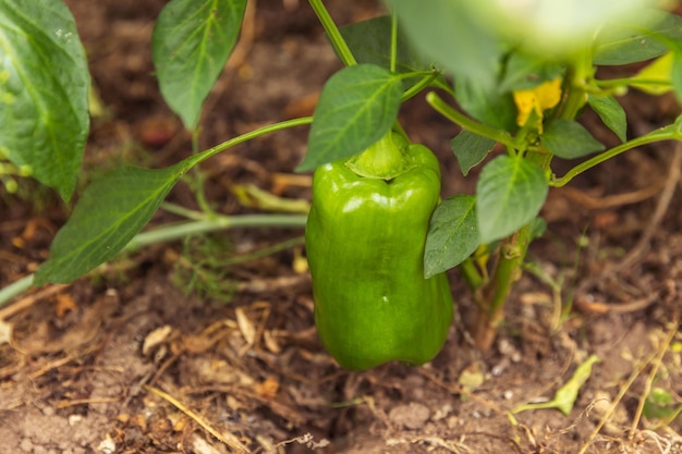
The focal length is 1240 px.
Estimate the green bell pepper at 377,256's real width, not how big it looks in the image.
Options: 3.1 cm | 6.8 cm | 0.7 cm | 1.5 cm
6.8 cm

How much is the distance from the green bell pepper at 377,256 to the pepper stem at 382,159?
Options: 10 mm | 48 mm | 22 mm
48 mm

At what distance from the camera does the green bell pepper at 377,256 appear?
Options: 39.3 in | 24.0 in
24.0 in

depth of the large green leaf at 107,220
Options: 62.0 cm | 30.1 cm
62.0 cm

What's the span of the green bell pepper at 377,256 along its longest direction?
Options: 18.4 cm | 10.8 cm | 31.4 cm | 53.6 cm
10.8 cm

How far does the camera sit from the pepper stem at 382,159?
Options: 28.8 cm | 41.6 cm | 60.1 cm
60.1 cm

